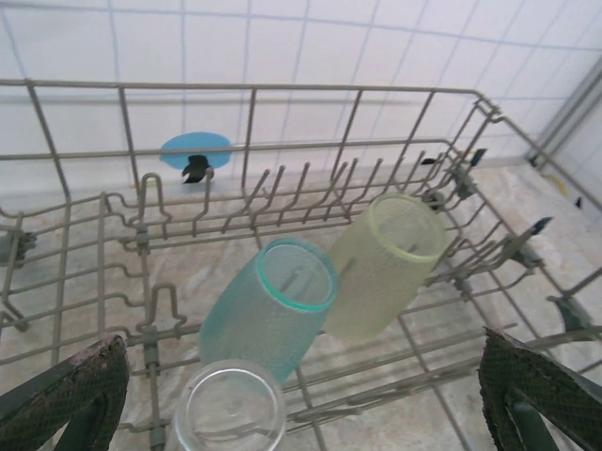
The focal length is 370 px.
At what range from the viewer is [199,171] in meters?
0.48

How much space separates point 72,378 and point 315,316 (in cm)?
15.6

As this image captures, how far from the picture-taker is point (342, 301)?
0.28 meters

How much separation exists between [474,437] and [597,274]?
0.18 metres

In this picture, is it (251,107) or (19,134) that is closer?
(251,107)

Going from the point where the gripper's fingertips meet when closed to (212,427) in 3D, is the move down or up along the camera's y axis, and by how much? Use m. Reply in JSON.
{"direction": "down", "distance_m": 0.066}

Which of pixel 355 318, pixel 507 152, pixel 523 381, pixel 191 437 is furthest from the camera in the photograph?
pixel 507 152

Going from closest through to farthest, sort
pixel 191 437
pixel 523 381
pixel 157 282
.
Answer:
pixel 523 381 → pixel 191 437 → pixel 157 282

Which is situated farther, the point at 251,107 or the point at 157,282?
the point at 157,282

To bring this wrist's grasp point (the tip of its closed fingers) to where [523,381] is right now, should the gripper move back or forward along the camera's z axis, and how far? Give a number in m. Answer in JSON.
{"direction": "back", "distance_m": 0.018}

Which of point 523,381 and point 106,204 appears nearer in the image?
point 523,381

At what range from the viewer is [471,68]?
1.661 ft

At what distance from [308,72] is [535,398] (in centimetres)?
41.9

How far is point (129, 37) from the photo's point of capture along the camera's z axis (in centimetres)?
34.2

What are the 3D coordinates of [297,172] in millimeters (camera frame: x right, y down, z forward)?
(-3, -80, 537)

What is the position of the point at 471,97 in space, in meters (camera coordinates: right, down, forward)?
(0.257, -0.195, 0.548)

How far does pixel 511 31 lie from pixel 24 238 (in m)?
0.61

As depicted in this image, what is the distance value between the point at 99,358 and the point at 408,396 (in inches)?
12.37

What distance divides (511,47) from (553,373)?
1.859 feet

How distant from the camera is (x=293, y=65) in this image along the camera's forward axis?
1.370ft

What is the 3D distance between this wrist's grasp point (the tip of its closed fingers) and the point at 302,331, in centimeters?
13.0

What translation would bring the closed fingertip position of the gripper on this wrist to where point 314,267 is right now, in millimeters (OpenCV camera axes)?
(8, -7, 141)

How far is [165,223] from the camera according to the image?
1.099ft

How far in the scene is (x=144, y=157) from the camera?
0.44m

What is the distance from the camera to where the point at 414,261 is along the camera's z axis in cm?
23.6

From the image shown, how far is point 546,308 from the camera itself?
1.427 ft

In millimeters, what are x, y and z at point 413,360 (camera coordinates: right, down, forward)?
(111, 130, 358)
